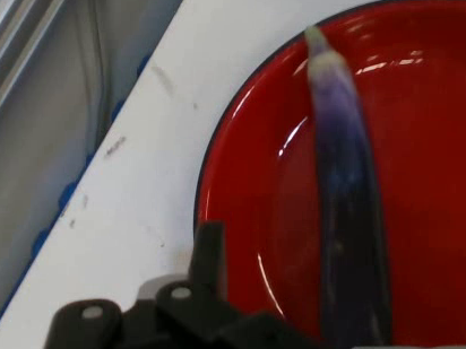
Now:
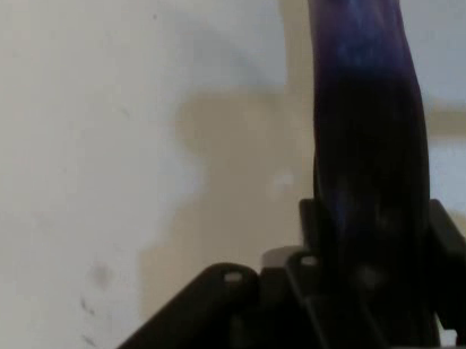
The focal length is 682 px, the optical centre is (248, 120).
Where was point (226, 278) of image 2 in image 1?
on the gripper
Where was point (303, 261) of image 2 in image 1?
on the gripper
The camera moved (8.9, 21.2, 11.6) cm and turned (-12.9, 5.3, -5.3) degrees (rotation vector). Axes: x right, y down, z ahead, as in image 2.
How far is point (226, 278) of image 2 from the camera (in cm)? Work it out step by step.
Match in image 1: it moves with the camera, so can't triangulate
Depth by eye ≈ 13.4 cm
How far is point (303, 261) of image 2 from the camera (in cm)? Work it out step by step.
Match in image 1: it moves with the camera, so can't triangulate
Depth by eye ≈ 14.1 cm
